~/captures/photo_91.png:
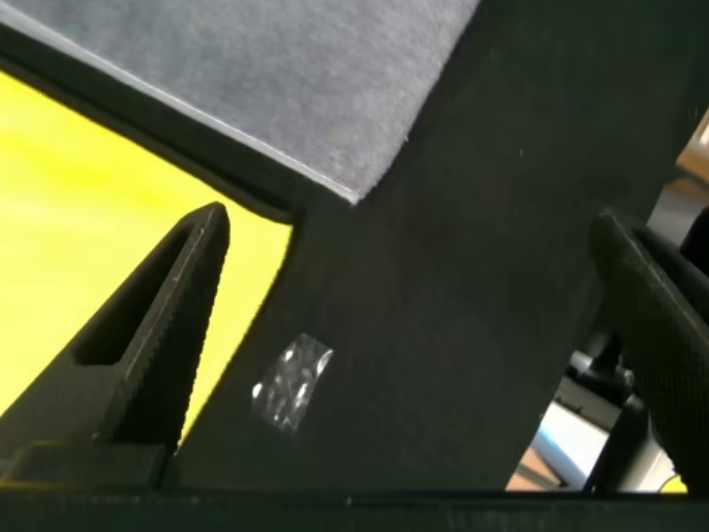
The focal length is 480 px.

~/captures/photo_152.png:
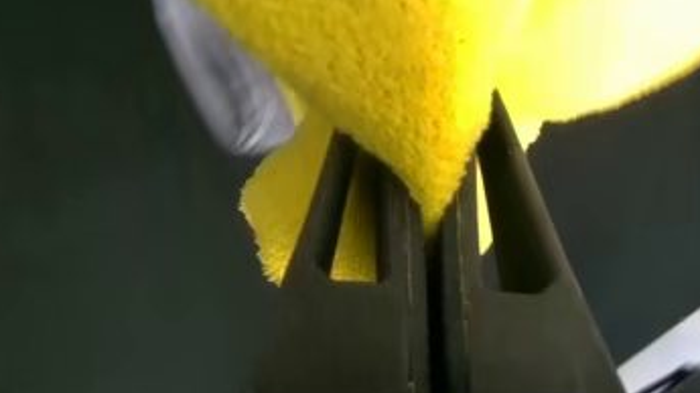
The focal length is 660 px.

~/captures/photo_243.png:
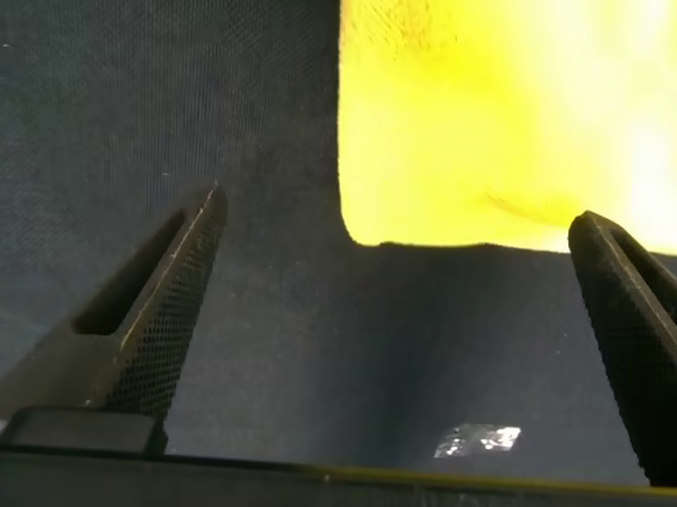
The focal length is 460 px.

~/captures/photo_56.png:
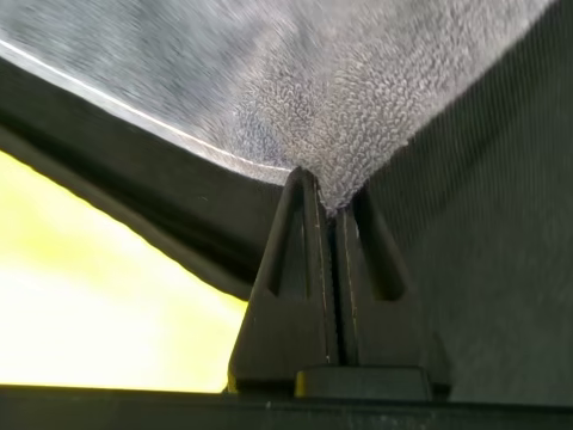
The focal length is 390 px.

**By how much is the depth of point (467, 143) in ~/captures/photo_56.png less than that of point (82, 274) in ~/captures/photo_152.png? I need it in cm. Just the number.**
16.6

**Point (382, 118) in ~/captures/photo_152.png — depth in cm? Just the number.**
9.4

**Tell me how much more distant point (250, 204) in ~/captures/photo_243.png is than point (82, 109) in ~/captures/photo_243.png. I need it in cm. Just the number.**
2.8

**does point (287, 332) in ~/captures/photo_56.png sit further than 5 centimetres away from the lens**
Yep

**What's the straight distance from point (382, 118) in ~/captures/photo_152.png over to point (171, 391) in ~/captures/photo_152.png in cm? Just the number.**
29.7

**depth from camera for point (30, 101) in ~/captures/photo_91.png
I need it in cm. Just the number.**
28.2

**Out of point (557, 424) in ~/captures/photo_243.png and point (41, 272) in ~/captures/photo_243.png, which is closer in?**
point (41, 272) in ~/captures/photo_243.png

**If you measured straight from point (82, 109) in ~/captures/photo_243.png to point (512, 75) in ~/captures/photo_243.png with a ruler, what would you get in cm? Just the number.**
16.1

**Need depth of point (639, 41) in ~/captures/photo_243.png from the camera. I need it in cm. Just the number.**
17.9

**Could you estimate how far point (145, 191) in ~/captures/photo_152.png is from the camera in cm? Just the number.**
32.2

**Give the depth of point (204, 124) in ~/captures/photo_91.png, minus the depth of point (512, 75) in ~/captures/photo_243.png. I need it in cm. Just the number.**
11.3

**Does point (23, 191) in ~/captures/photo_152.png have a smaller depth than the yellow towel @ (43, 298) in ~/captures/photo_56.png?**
Nope

